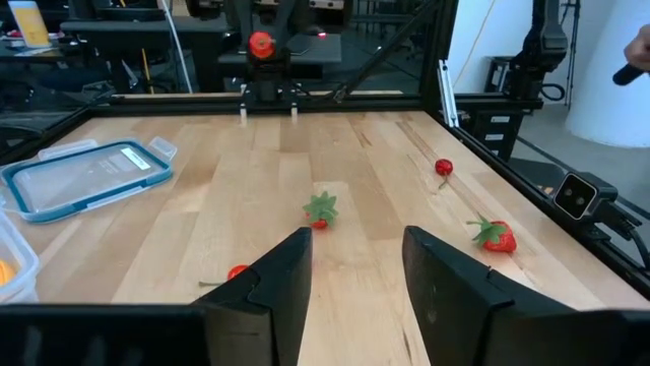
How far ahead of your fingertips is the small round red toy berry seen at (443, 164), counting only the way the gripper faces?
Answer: 37.1 cm.
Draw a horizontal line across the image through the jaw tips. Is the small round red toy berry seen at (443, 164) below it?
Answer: No.
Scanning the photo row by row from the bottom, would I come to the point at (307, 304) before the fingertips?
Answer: Yes.
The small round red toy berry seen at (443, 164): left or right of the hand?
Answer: Right.
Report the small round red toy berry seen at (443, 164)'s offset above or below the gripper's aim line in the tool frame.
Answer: Down 7.9 cm.
